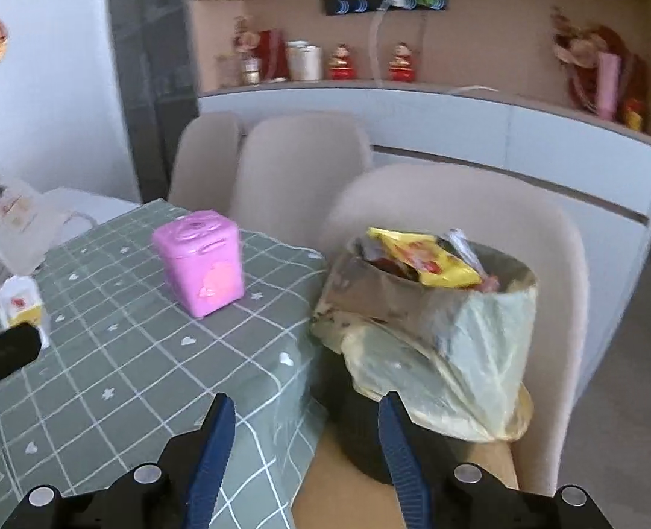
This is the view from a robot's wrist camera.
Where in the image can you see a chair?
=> column 456, row 206
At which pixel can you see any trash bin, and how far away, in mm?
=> column 425, row 339, 293 mm
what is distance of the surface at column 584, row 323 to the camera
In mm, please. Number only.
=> 410
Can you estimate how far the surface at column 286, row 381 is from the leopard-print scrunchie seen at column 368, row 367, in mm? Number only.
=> No leopard-print scrunchie visible
